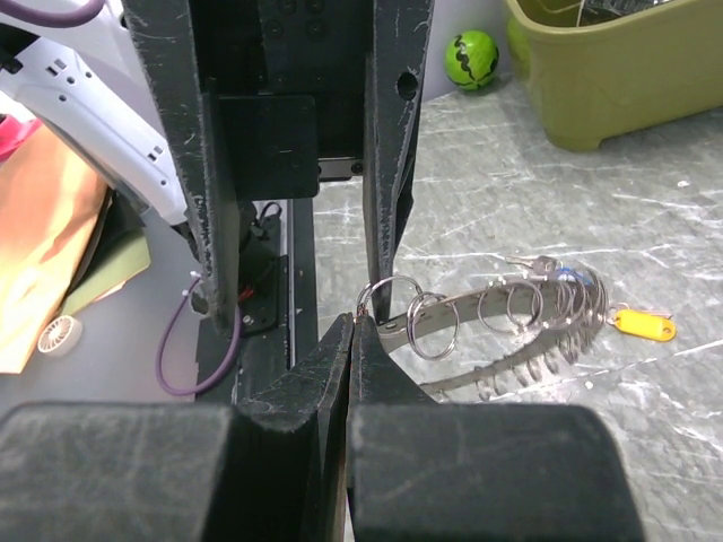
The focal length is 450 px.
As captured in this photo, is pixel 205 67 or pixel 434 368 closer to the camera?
pixel 205 67

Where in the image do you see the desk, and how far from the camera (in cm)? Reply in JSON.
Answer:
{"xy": [542, 192], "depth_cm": 53.3}

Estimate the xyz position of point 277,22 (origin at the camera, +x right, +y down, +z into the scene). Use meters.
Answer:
(-0.033, -0.089, 0.159)

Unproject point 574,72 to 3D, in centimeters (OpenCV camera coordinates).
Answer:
(21.2, -20.3, 45.6)

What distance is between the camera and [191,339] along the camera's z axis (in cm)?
57.8

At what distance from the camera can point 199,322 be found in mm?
589

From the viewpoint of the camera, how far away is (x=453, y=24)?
672 millimetres

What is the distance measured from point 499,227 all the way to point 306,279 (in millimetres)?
251

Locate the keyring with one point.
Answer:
(497, 311)

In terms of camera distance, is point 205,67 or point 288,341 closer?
point 205,67

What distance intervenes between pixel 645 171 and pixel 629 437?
1.003 feet

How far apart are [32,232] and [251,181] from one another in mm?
796

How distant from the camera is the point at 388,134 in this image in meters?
0.151

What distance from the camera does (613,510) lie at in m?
0.029

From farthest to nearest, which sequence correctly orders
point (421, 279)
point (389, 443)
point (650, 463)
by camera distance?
point (421, 279)
point (650, 463)
point (389, 443)

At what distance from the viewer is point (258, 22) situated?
6.43 inches

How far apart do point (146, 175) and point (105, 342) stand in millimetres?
314

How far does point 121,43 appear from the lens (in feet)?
0.937

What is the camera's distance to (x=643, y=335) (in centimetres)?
39.4
